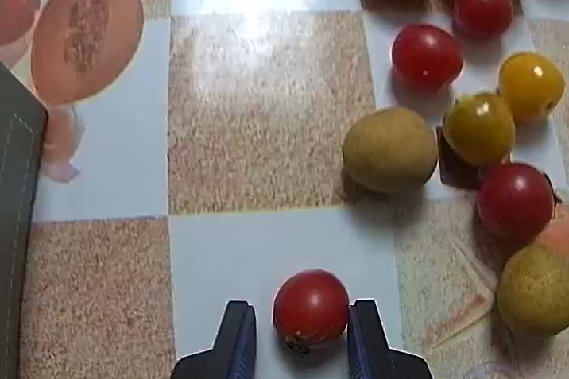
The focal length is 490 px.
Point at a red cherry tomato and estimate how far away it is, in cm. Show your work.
Location: (427, 60)
Endpoints: (393, 41), (458, 73)
Apparent span = sqrt((458 - 393)**2 + (73 - 41)**2) = 72 px
True span ~ 2.2 cm
Distance = focal length * true span / apparent span = 490 * 2.2 / 72 = 15.0 cm
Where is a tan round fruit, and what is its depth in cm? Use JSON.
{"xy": [537, 293], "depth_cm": 11.7}
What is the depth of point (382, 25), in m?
0.156
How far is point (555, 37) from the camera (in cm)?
16.1
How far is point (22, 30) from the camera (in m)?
0.148
